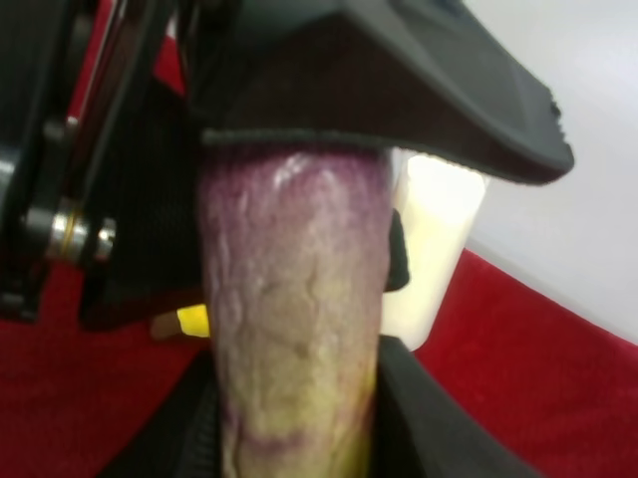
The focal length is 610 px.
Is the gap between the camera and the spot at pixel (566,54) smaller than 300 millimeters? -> no
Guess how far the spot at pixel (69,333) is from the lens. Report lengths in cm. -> 40.3 centimeters
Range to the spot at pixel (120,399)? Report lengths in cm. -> 37.8 centimeters
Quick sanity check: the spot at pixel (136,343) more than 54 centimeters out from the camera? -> no
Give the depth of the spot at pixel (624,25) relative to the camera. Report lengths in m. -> 0.354 meters
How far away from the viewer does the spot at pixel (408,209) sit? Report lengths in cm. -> 32.7 centimeters
